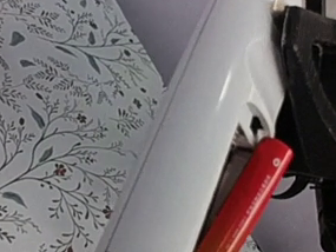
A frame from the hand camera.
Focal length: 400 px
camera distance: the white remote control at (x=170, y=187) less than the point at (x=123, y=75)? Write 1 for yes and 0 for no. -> 1
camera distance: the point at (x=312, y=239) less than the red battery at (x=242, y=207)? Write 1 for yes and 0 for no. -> 0
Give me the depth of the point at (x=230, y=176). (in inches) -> Depth: 4.1 in.
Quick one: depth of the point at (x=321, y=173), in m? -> That's 0.155 m.
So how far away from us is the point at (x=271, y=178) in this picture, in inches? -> Depth: 4.1 in.
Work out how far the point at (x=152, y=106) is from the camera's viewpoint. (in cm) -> I'd say 63.8 cm.
